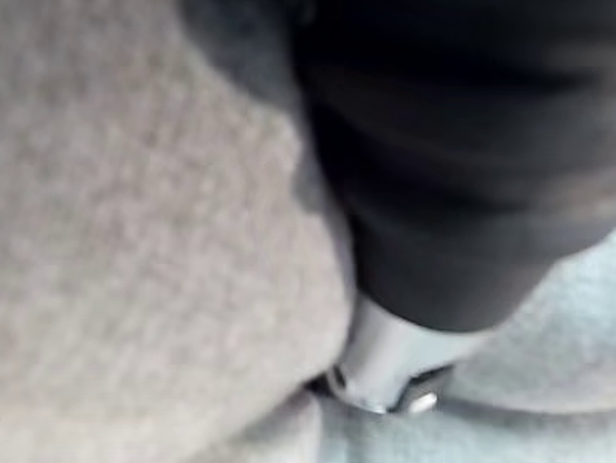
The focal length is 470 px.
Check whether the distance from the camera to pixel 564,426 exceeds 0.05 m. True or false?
true
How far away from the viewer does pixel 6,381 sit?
0.046 m
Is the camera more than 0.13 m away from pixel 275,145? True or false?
false
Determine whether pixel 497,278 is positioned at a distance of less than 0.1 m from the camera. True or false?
true
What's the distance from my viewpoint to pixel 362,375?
0.078 m
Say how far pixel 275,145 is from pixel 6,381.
0.042 m
